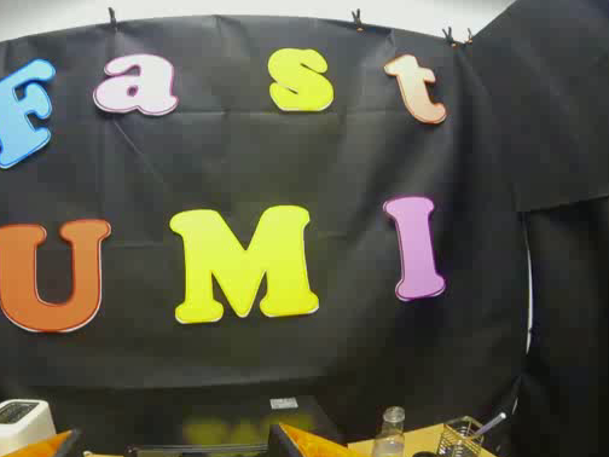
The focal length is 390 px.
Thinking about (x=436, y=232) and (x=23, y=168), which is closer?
(x=23, y=168)

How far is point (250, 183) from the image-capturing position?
935 millimetres

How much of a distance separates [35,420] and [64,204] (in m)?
0.562

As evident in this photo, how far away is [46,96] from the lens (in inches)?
31.38

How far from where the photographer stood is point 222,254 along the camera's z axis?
86.5 cm

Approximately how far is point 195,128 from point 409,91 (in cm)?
66.5

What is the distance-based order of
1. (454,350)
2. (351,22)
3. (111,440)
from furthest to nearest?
(351,22), (454,350), (111,440)

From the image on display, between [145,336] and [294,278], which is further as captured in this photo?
[294,278]

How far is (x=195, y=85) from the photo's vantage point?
0.940m

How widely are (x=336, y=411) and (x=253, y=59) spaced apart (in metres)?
1.079

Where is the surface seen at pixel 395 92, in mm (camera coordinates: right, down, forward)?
(302, -458, 1090)

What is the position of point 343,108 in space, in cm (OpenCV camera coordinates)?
(13.2, -38.7, 106.9)

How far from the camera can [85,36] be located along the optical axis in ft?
2.838

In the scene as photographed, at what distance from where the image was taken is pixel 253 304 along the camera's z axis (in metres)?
0.863

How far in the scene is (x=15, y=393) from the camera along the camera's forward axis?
0.632 meters

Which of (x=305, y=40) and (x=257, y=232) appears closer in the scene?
(x=257, y=232)

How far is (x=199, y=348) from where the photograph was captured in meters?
0.804

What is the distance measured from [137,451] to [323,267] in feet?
2.068

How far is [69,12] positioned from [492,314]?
1619 millimetres

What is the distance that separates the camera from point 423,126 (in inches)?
42.39

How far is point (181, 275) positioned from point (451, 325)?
0.722 metres

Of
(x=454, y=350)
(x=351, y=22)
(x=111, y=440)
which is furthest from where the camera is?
(x=351, y=22)

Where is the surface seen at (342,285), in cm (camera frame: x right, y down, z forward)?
(9.6, 15.3, 92.5)
